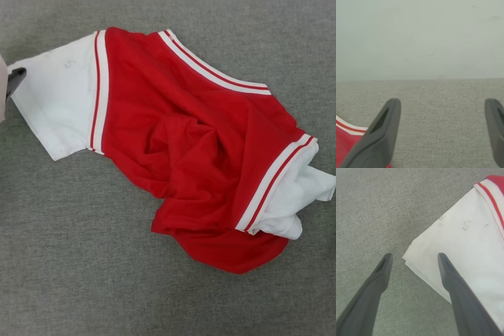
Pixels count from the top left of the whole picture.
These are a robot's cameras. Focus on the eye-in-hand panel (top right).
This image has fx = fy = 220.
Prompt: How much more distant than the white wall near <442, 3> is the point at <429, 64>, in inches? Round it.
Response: 3in

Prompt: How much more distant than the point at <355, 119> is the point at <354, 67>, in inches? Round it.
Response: 13in

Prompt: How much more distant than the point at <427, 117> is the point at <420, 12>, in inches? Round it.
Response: 9in

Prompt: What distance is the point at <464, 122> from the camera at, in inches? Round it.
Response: 10in

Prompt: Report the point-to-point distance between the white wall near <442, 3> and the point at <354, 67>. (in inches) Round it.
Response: 12in

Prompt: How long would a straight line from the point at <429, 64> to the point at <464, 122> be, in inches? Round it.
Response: 13in

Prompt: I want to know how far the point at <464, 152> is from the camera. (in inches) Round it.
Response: 9in

